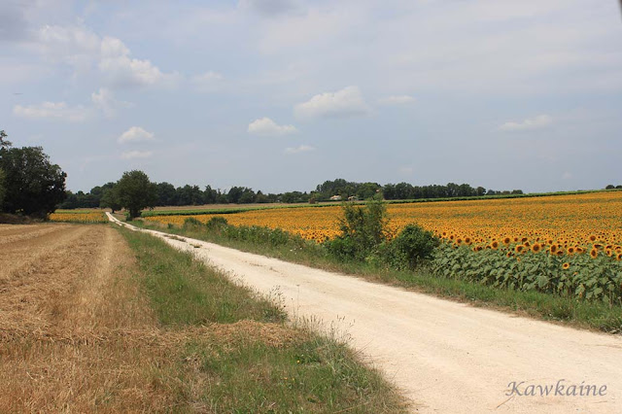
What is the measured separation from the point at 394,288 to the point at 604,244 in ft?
16.5

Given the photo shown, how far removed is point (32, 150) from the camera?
74875mm

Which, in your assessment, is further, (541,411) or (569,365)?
(569,365)

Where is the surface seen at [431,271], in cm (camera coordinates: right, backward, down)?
(340, -1409, 183)

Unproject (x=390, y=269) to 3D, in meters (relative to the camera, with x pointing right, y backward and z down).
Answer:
(2.36, -14.84, 1.87)

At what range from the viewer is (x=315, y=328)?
799cm

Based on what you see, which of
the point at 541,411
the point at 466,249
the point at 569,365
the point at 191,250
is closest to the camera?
the point at 541,411

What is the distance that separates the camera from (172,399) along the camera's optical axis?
16.3ft

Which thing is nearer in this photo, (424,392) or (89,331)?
(424,392)

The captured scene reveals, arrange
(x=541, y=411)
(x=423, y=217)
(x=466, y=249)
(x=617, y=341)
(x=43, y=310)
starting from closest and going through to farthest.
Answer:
(x=541, y=411) → (x=617, y=341) → (x=43, y=310) → (x=466, y=249) → (x=423, y=217)

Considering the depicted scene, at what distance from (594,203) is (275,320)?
49571 millimetres

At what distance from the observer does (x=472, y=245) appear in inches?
551

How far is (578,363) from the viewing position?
20.0 feet

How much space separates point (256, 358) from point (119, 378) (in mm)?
1649

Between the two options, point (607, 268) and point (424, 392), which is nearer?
point (424, 392)

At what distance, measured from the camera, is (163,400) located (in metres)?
4.90

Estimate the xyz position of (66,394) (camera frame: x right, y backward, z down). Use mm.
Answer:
(-2337, -4754, 1789)

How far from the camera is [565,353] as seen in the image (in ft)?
21.6

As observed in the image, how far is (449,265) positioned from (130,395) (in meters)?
10.1

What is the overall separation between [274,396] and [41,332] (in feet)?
12.4

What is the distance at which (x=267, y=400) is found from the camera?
4.98 m

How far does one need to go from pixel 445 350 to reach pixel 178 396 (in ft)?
12.1

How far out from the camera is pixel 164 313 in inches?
343
